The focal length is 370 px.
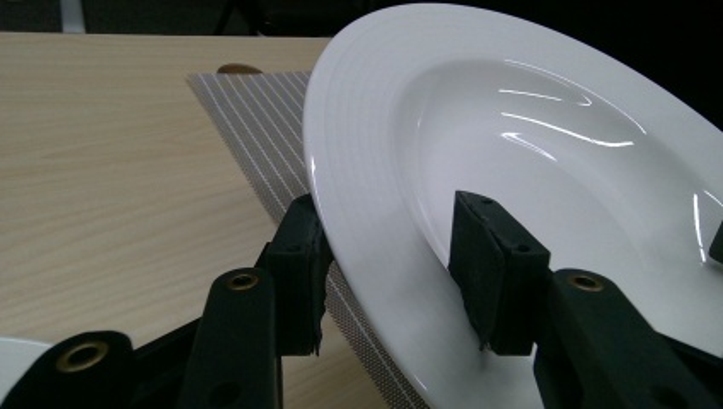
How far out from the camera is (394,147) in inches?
4.42

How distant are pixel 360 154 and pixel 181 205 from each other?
0.648 ft

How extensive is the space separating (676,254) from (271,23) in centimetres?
114.6

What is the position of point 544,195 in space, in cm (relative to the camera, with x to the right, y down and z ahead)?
(8.3, -0.4, 16.8)

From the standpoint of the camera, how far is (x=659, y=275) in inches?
6.15

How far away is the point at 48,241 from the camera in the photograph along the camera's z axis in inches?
8.26

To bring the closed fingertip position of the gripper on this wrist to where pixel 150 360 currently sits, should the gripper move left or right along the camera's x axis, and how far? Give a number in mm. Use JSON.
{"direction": "left", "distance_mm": 46}

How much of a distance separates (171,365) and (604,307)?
74 millimetres

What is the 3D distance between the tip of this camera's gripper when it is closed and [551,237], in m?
0.08

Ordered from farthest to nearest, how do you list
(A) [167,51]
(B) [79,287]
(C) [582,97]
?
(A) [167,51] > (B) [79,287] > (C) [582,97]

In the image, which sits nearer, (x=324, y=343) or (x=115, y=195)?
(x=324, y=343)

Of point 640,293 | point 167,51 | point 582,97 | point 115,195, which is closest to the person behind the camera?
point 640,293

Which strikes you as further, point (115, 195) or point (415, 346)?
point (115, 195)

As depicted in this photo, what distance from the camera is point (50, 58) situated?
1.031 feet

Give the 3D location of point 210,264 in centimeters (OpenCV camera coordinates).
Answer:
(-9.4, 3.7, 23.0)

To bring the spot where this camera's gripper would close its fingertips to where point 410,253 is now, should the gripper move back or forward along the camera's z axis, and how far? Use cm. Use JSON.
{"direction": "back", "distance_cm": 2.3}

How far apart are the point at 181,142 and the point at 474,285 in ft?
0.91

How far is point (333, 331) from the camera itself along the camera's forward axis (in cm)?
22.4

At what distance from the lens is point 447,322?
8.3cm

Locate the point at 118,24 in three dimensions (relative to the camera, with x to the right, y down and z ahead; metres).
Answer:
(-0.995, -0.738, 1.501)

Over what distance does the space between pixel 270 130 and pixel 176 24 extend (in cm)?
167.1

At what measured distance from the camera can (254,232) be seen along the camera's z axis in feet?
0.84

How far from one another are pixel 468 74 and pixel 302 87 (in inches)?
10.58

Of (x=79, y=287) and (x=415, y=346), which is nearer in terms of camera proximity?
(x=415, y=346)

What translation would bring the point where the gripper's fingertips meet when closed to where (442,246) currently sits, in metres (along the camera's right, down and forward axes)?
(0.019, 0.007, 0.019)

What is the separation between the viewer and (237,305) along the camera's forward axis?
63mm

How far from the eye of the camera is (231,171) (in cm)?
28.7
